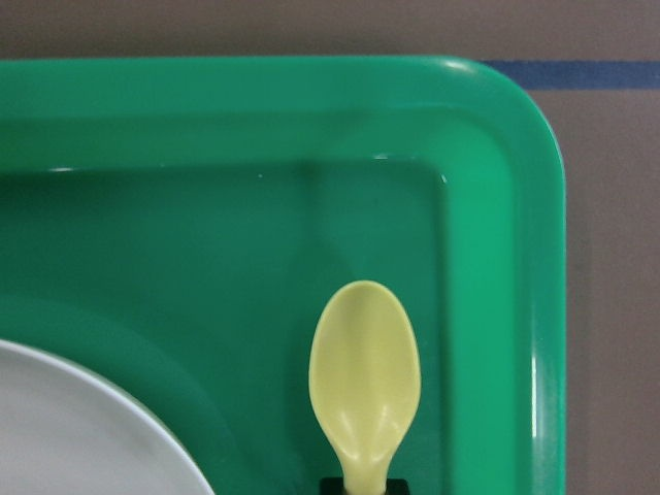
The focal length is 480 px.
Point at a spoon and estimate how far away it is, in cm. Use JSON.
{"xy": [365, 382], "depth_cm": 14.4}
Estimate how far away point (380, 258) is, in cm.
16.3
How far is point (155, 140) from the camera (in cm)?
14.2
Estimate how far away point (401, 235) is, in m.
0.163
